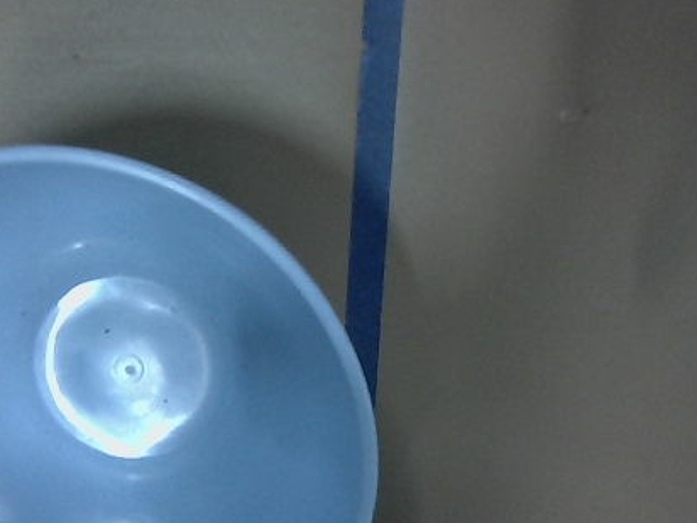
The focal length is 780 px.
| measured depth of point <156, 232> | 0.193 m. |
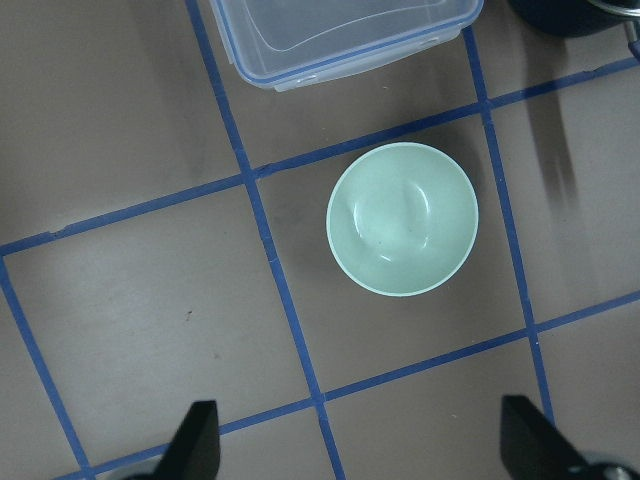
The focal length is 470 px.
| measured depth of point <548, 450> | 0.115 m. |
